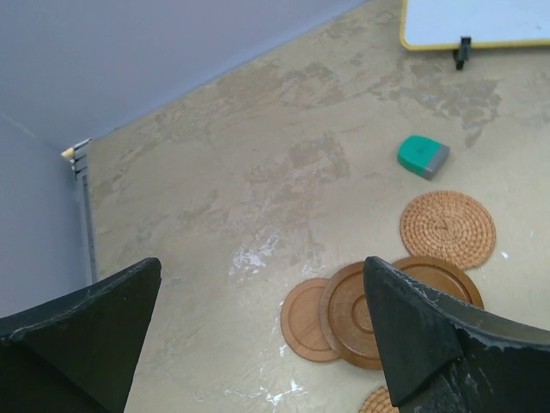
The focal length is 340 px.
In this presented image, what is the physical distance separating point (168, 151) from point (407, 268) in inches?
16.05

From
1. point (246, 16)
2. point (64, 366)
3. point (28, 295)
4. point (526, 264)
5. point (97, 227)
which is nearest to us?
point (64, 366)

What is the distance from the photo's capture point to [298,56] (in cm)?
56.9

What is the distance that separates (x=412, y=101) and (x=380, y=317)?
1.386 feet

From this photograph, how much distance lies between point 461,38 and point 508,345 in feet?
1.661

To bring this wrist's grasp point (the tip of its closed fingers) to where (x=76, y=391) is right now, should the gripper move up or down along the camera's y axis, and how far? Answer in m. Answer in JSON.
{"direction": "down", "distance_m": 0.022}

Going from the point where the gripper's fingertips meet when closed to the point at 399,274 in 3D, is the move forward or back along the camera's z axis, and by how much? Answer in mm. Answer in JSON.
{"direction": "back", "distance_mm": 26}

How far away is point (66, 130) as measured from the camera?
0.609 metres

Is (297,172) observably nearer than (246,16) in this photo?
Yes

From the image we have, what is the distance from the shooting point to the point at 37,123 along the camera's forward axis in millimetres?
578

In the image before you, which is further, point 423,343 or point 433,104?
point 433,104

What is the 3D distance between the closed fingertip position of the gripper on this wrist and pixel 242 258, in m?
0.291

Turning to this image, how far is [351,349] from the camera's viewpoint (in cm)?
33.8

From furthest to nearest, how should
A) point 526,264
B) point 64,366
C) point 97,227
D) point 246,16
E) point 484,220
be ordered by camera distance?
point 246,16, point 97,227, point 484,220, point 526,264, point 64,366

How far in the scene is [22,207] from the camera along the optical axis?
1.583 feet

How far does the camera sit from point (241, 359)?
381 mm

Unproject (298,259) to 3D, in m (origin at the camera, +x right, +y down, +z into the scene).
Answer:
(0.024, 0.062, 0.414)

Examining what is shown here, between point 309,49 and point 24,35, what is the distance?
42.5 cm

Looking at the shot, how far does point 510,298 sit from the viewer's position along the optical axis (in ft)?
1.109

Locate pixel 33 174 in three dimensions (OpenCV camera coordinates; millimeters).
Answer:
(-399, -57, 536)

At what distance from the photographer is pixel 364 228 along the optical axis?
1.343 feet

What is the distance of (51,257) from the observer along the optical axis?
49.1 centimetres

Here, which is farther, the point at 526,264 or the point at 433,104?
the point at 433,104

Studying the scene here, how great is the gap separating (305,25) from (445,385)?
2.108ft

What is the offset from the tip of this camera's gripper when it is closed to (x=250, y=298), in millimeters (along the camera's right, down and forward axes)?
(-27, 83, 261)

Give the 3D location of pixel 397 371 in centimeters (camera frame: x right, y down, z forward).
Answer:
(3.9, 5.3, 10.8)

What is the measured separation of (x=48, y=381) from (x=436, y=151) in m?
0.424
